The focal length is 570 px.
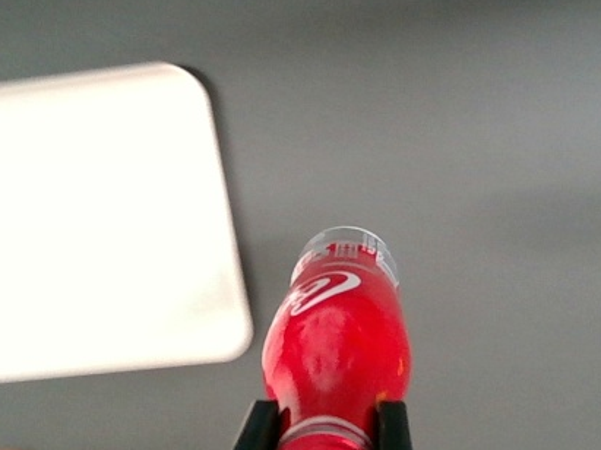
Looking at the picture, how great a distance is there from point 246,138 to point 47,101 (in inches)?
6.66

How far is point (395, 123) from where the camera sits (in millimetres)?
465

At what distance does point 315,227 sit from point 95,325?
0.740ft

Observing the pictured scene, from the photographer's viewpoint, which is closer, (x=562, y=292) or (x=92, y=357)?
(x=562, y=292)

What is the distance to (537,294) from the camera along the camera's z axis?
1.586 feet

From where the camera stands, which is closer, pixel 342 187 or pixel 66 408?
pixel 342 187

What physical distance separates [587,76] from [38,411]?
1.930 ft

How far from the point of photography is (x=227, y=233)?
50.1cm

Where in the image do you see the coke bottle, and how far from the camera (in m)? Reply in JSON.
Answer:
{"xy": [332, 344], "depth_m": 0.148}

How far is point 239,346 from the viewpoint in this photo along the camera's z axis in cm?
52.5

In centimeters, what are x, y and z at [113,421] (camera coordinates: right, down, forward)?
(-18.2, 19.3, 56.4)

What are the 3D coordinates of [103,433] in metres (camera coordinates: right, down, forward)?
(-0.193, 0.206, 0.568)

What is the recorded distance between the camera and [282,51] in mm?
463

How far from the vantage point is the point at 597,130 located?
0.445 metres

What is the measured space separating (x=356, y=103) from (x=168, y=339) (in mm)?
275

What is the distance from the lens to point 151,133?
1.607 feet

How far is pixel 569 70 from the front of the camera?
0.437m

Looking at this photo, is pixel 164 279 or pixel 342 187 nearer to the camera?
pixel 342 187

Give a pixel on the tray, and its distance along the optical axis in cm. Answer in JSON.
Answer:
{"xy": [43, 225], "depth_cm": 52.1}
